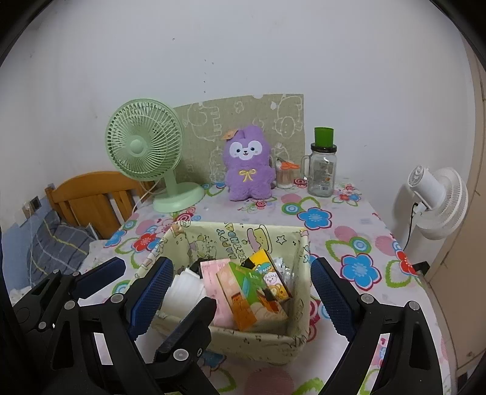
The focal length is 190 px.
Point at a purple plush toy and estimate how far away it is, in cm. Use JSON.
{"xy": [250, 176], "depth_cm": 48.6}
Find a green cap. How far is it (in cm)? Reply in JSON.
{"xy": [323, 135], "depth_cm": 40.9}
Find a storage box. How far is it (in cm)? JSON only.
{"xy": [188, 242], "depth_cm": 28.2}
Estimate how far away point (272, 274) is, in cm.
20.6
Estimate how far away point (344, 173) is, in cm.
58.1
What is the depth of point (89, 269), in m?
0.318
